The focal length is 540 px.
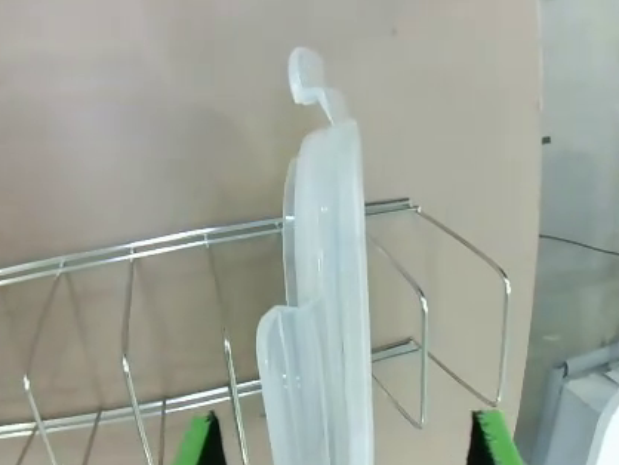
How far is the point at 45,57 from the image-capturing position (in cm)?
22.5

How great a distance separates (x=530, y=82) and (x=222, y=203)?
0.189m

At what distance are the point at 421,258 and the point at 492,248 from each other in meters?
0.048

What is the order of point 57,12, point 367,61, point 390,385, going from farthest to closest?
point 390,385 → point 367,61 → point 57,12

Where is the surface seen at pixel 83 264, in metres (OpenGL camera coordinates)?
(-0.113, -0.015, -0.252)

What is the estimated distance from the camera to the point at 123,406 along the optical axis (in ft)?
0.909

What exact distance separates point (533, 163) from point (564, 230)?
3.982ft

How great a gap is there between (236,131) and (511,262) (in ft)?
0.603

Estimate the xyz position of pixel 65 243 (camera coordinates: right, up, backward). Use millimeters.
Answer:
(-121, -4, -249)

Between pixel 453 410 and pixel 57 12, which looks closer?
pixel 57 12

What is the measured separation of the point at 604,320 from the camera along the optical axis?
1.552 metres

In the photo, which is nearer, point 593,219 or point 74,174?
point 74,174

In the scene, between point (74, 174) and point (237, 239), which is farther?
point (237, 239)

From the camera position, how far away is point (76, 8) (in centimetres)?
22.3

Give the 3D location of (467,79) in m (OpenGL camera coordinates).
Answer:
(0.086, 0.085, -0.280)

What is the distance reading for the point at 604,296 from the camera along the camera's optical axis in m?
1.523

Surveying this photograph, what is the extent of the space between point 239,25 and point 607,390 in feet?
5.762

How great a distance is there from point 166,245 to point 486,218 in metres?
0.180

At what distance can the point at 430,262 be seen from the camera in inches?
11.85

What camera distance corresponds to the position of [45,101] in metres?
0.230

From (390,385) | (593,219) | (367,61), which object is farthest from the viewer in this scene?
(593,219)

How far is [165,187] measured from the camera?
0.837 feet

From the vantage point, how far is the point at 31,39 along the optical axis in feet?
0.725
